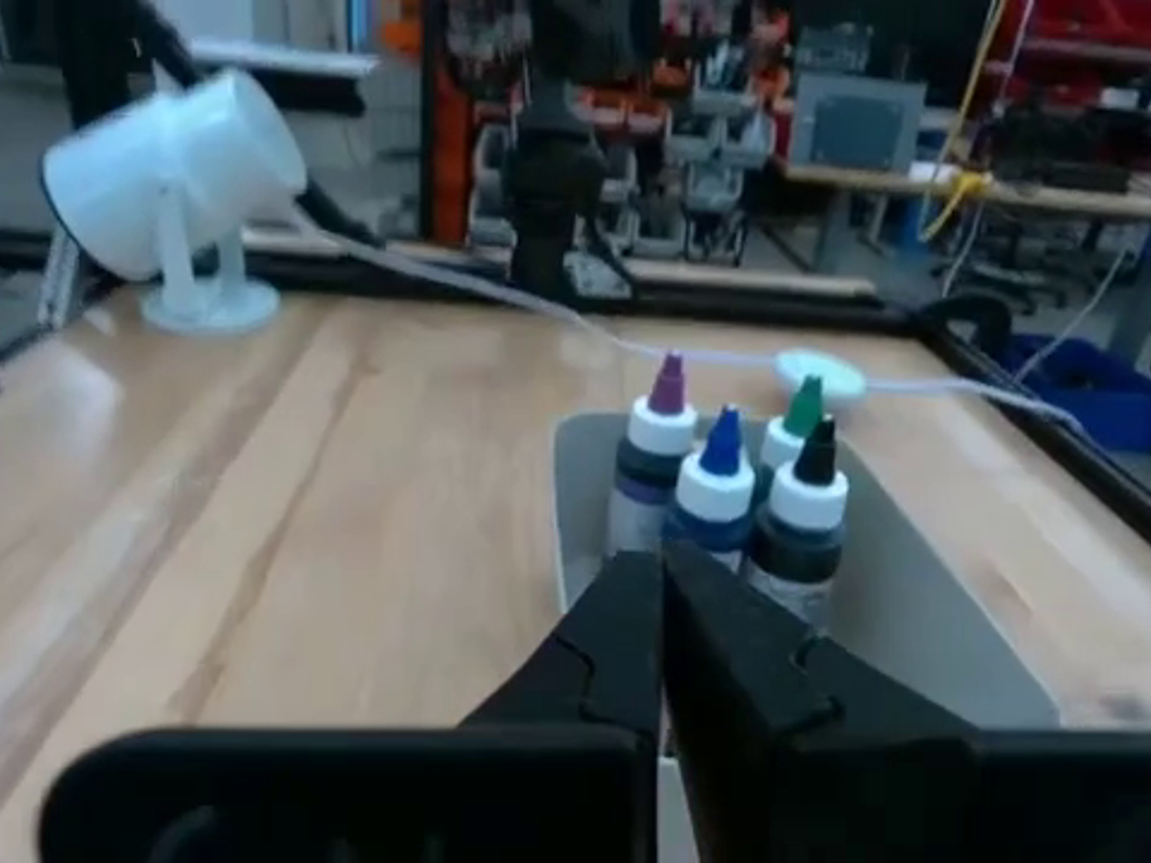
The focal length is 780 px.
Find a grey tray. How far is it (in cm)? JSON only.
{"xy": [910, 622], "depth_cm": 29.7}
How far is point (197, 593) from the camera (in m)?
0.34
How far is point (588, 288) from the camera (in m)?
0.71
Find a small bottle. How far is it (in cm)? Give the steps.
Location: (799, 523)
Endpoints: (760, 511), (842, 527)
Size in the image = sqrt((842 - 760)**2 + (527 - 511)**2) = 84 px
Real size ~ 3.0 cm
Depth = focal length * real size / size in the image = 780 * 3.0 / 84 = 27.9 cm
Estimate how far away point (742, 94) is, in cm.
202.4
